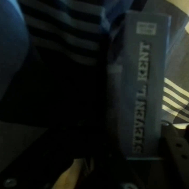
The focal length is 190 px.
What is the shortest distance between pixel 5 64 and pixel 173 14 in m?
0.17

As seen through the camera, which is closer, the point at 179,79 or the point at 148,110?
the point at 148,110

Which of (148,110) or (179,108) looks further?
(179,108)

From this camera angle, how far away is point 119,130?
0.368ft

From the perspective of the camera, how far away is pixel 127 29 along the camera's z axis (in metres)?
0.10

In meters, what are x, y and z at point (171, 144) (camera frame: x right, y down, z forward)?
(0.039, 0.025, 0.101)

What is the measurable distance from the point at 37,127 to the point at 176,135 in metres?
0.09

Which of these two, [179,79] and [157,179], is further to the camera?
[179,79]

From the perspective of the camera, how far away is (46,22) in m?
0.12

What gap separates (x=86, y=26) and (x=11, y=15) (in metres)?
0.05

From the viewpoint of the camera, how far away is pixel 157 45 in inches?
4.23

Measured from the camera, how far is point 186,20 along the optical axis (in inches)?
8.60

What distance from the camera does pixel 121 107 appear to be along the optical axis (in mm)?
111

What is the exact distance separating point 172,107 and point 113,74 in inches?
7.13

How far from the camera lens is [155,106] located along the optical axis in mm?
112

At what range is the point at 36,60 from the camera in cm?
11.7

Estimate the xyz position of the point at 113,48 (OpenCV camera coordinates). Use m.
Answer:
(0.011, -0.028, 0.118)

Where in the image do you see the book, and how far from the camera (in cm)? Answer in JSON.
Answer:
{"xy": [143, 86], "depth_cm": 11.0}
